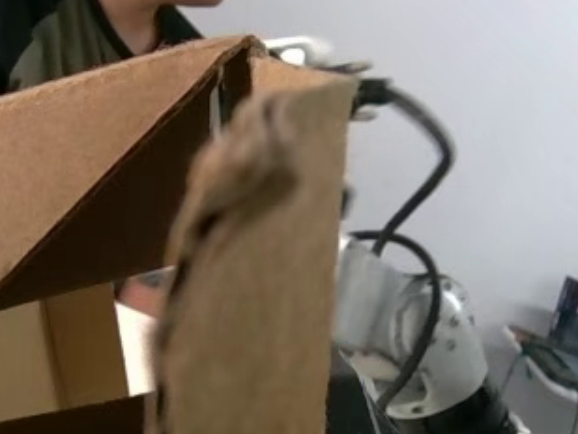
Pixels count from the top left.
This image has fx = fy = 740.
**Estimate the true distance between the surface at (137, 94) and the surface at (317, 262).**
approximately 0.021 meters

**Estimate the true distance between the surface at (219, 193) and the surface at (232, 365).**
approximately 0.015 meters

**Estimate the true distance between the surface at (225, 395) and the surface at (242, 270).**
approximately 0.011 meters

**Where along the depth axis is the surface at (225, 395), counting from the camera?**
approximately 0.060 meters

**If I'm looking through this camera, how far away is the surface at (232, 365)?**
approximately 0.061 meters

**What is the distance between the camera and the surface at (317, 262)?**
approximately 0.066 meters

